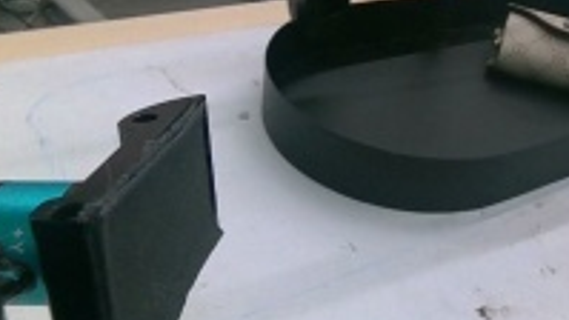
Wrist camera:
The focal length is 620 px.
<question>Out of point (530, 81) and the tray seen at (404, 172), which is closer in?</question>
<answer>the tray seen at (404, 172)</answer>
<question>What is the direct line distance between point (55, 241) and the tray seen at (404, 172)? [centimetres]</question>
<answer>19.6 cm</answer>
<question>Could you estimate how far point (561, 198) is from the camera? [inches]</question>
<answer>11.1 in</answer>
